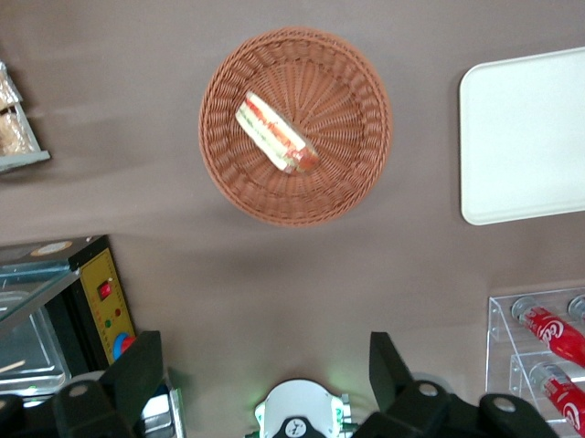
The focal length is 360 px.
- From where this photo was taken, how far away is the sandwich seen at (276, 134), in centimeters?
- The camera is 49.1 cm from the sandwich seen at (276, 134).
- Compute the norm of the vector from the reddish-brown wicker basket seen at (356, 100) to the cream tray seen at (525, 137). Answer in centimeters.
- Roughly 29.1 cm in a straight line.
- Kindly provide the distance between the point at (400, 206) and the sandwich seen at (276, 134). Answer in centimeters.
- It's about 26.9 cm.
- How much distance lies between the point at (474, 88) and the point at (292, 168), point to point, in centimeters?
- Approximately 33.5 cm.
